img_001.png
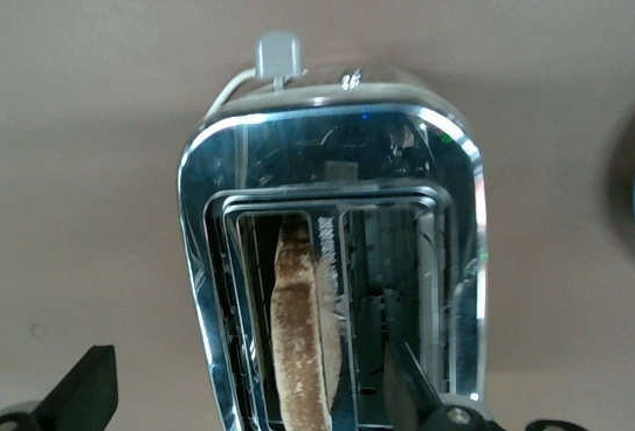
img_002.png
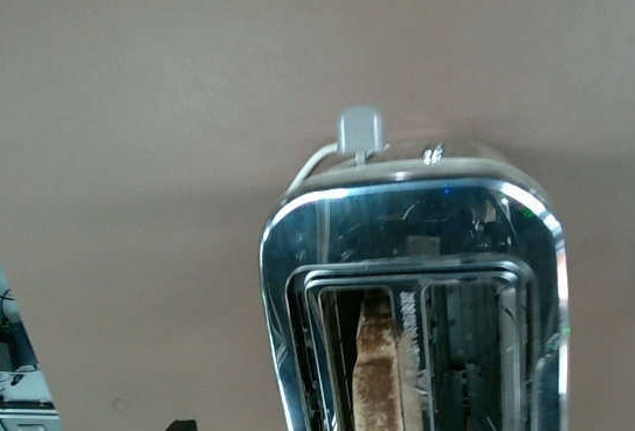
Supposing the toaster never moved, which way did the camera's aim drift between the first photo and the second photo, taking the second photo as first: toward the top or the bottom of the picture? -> The bottom
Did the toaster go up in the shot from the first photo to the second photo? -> No
